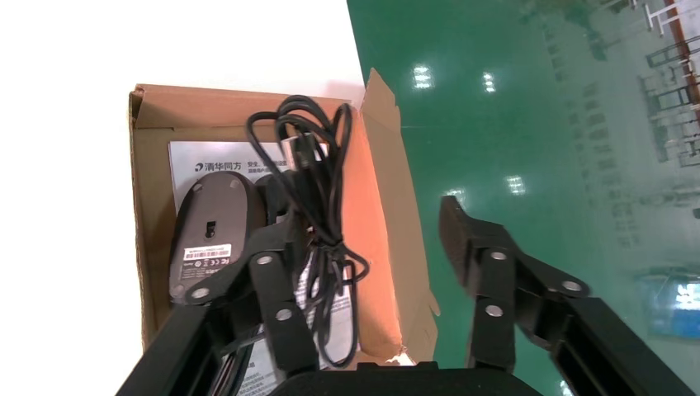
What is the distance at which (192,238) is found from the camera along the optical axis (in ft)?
0.809

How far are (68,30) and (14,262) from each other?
16.5cm

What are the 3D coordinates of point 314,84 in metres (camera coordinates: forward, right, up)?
(0.386, -0.041, 0.126)

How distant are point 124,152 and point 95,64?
0.221 ft

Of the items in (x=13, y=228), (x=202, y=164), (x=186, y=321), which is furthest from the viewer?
(x=202, y=164)

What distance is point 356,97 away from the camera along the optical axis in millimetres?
423

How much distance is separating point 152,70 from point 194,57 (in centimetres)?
3.9

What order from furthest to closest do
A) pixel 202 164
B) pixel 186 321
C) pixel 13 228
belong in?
1. pixel 202 164
2. pixel 13 228
3. pixel 186 321

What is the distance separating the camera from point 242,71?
0.336 m

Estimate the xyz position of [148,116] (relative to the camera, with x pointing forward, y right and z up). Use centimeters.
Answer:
(25.9, -14.8, 6.2)

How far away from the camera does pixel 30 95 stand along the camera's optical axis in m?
0.238

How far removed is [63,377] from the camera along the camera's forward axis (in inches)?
8.91

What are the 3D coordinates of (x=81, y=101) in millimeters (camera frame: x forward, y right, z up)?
(255, -194, 72)

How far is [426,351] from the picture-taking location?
0.428m

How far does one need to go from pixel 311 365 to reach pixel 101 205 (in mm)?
245

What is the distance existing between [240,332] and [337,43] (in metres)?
0.379

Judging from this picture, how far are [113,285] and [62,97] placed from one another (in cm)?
13.5

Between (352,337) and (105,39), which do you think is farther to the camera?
(352,337)

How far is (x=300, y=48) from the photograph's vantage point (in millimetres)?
381

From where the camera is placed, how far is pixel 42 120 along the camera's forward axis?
24.0 cm

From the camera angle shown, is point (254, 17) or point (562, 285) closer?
point (562, 285)

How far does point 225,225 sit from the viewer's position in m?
0.245

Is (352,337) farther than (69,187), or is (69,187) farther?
(352,337)
